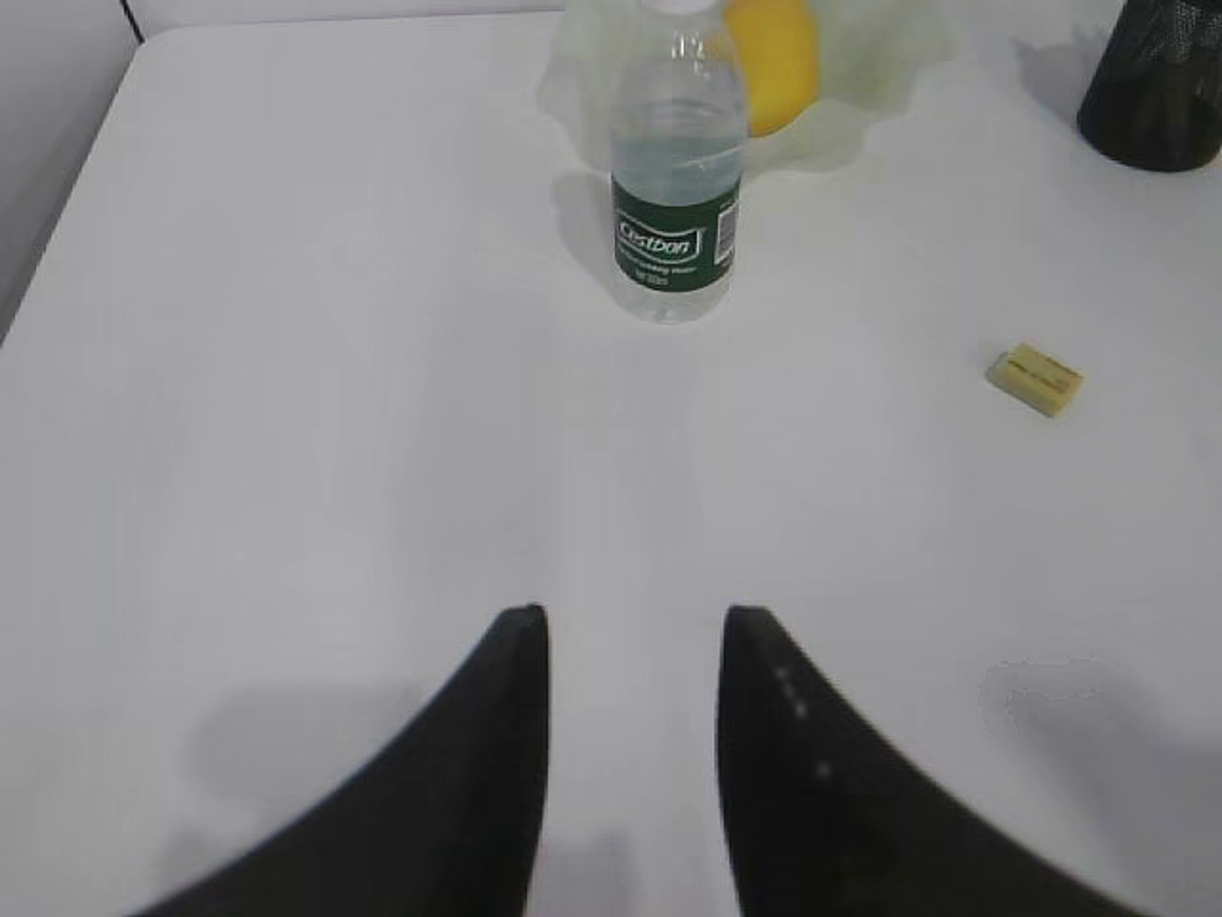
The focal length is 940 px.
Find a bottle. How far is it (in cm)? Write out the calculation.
Pixel: (680, 94)
Endpoints: (611, 161), (741, 161)
Size in the image = 741 − 611 = 130 px
Actual size ≈ 5.6 cm
Depth = focal length × actual size / size in the image = 940 × 5.6 / 130 = 40.5 cm
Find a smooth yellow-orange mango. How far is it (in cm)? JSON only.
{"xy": [774, 33], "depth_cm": 51.8}
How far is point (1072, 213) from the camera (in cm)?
50.8
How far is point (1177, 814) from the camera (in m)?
0.327
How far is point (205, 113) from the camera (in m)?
0.580
